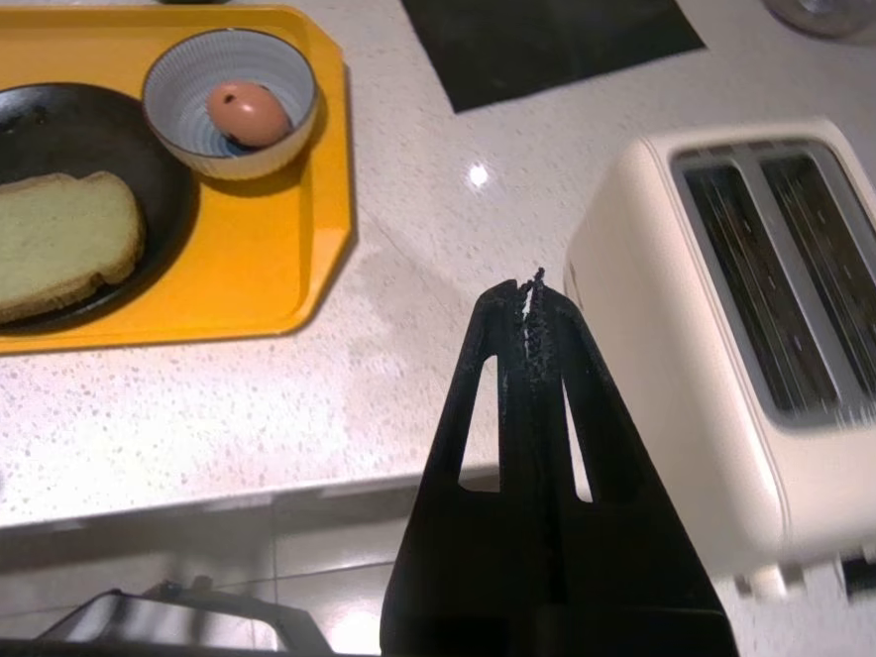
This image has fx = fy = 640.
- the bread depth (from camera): 41 cm
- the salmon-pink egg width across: 5 cm
